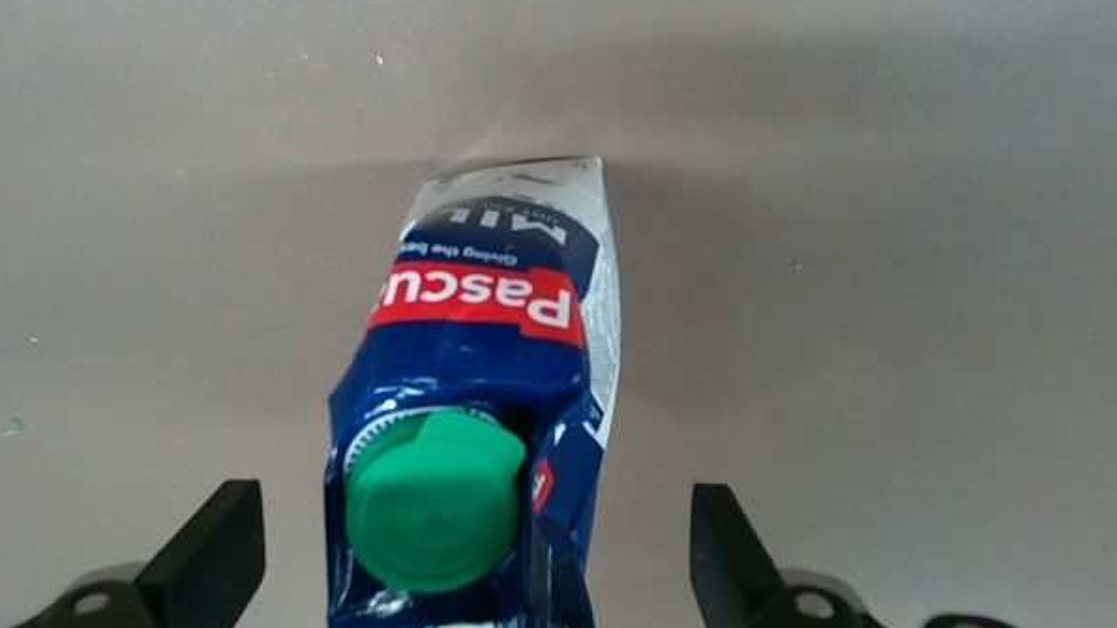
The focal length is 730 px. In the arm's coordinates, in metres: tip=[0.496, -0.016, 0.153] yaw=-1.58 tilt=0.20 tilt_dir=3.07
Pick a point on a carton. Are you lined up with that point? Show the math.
Carton: pixel (490, 321)
Where the gripper would land: (477, 526)
Gap right in the image ≈ 0.005 m
Gap up in the image ≈ 0.054 m
Image right, in the arm's axes = (cos(yaw), sin(yaw)) = (cos(-1.58), sin(-1.58)) = (-0.009, -1.000)
Image up, in the arm's axes = (-sin(yaw), cos(yaw)) = (1.000, -0.009)
Move = gap right × image right + gap up × image up = 0.005 × (-0.009, -1.000) + 0.054 × (1.000, -0.009) = (0.054, -0.005) m
New position = tip + move = (0.496, -0.016) + (0.054, -0.005) = (0.550, -0.021) m
Distance to move = √(0.054² + (-0.005)²) = 0.054 m
Lined up (within 0.02 m)? 0.054 ≥ 0.02, so no
